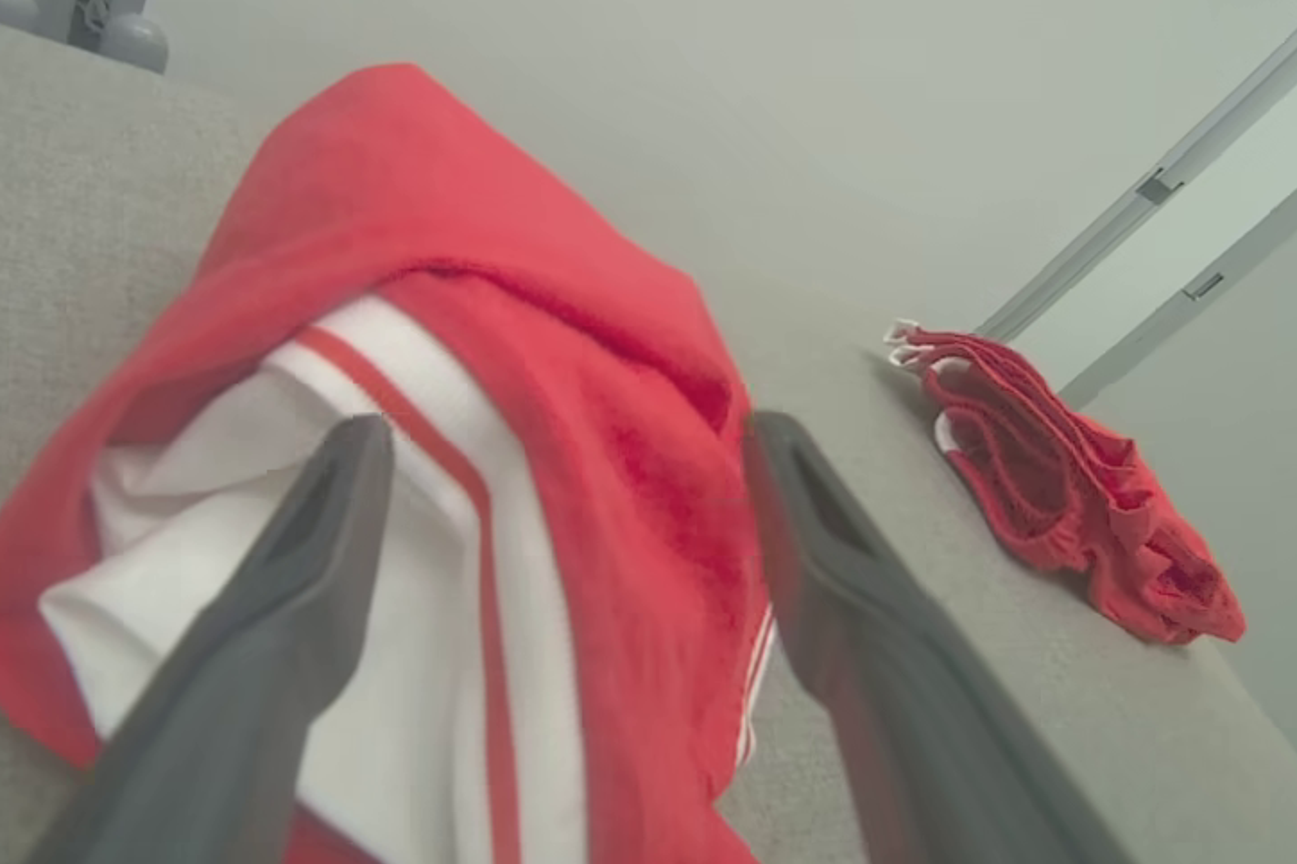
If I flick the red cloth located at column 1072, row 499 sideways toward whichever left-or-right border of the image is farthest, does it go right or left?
Left
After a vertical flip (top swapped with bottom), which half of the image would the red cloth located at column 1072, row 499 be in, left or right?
Right
